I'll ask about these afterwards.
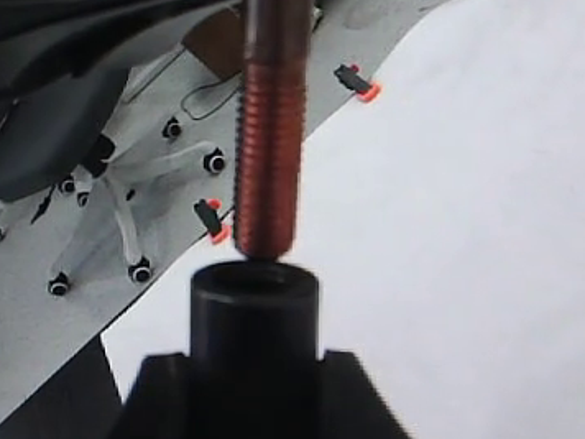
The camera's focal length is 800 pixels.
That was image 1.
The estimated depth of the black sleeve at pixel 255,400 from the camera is 0.105 meters.
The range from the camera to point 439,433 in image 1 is 0.418 meters.
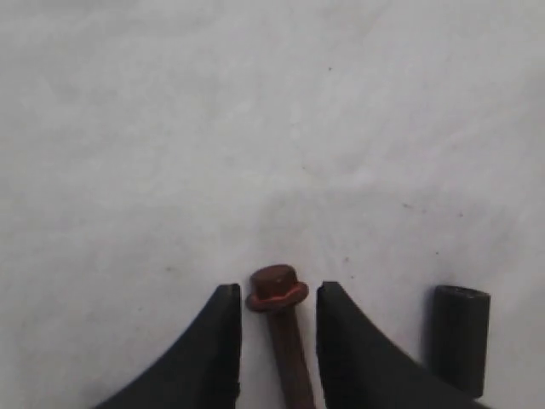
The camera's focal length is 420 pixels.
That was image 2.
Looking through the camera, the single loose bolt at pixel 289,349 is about 0.137 meters away.
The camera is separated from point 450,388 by 0.070 meters.
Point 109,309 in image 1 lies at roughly 1.842 meters from the camera.
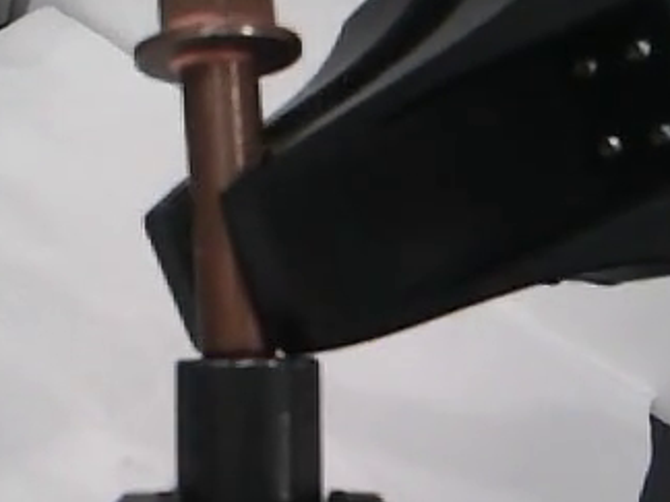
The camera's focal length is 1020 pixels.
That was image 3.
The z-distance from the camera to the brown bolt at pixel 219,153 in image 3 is 0.119 meters.
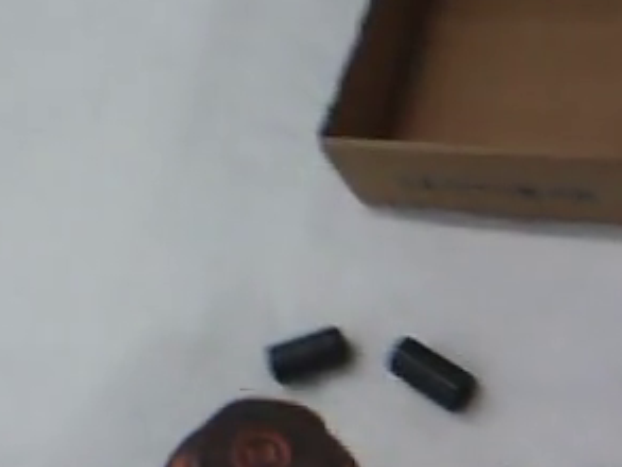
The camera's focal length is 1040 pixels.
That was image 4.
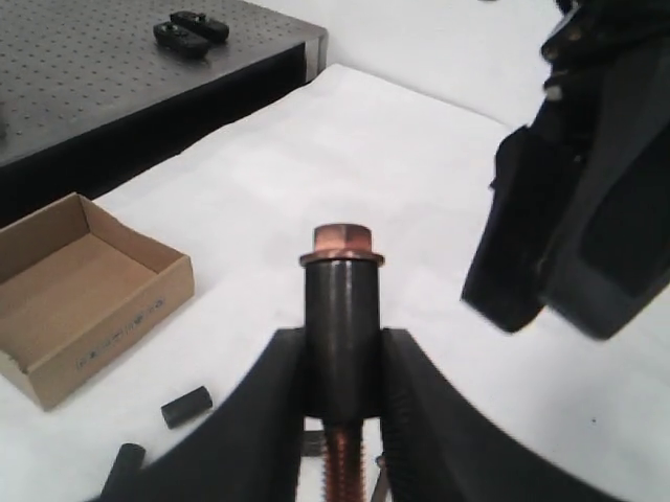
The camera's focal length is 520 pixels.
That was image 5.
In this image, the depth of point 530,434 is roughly 0.402 meters.
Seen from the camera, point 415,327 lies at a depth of 0.471 meters.
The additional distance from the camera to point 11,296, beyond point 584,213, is 0.300 meters.
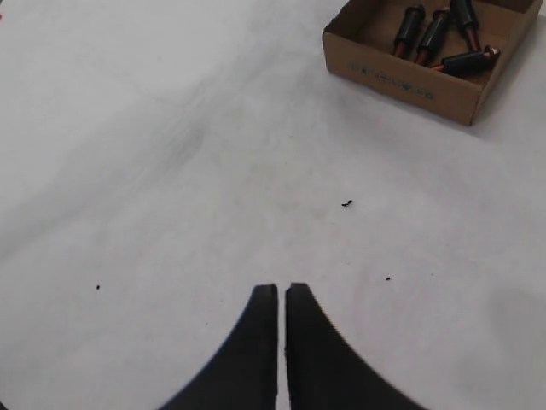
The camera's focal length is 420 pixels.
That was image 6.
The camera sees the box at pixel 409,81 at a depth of 0.365 meters.
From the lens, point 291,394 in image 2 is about 0.138 meters away.
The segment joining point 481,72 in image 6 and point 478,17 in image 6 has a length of 0.075 meters.
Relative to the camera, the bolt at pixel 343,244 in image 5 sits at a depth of 0.117 meters.
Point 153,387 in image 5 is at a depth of 0.402 meters.
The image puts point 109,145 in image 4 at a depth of 0.548 meters.
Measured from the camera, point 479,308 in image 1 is 0.448 meters away.
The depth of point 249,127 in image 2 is 0.142 meters.
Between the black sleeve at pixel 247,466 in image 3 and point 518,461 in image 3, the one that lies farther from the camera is point 518,461 in image 3.
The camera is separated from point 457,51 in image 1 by 0.597 meters.
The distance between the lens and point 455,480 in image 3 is 0.611 meters.
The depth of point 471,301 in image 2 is 0.142 meters.
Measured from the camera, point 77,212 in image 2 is 0.131 meters away.
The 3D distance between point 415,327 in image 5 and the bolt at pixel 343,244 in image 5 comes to 0.372 meters.
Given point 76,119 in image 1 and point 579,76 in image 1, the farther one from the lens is point 76,119 in image 1.
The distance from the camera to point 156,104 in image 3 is 0.811 meters.
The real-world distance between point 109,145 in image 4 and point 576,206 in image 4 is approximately 0.250 meters.
